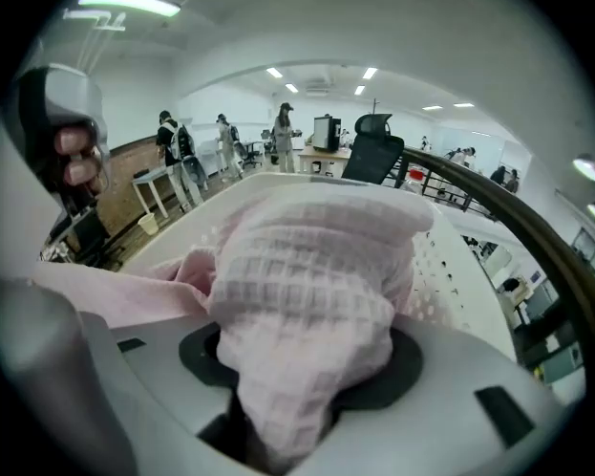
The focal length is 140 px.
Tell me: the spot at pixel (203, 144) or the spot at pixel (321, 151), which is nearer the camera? the spot at pixel (321, 151)
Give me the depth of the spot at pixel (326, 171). 2.90 m
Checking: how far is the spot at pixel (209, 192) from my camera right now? 2.60 m
